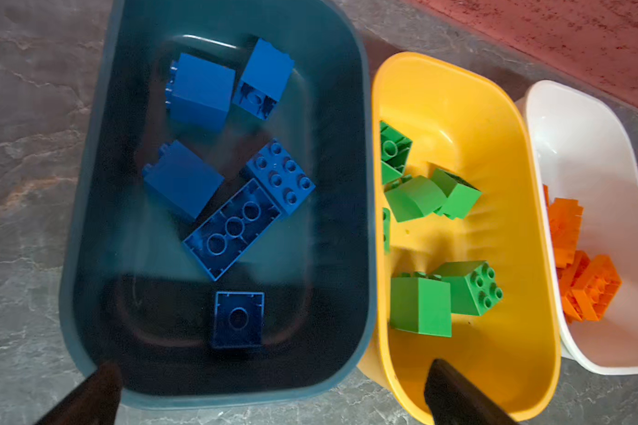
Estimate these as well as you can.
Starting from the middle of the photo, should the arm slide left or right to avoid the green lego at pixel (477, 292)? left
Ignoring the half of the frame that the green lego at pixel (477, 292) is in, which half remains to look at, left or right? left
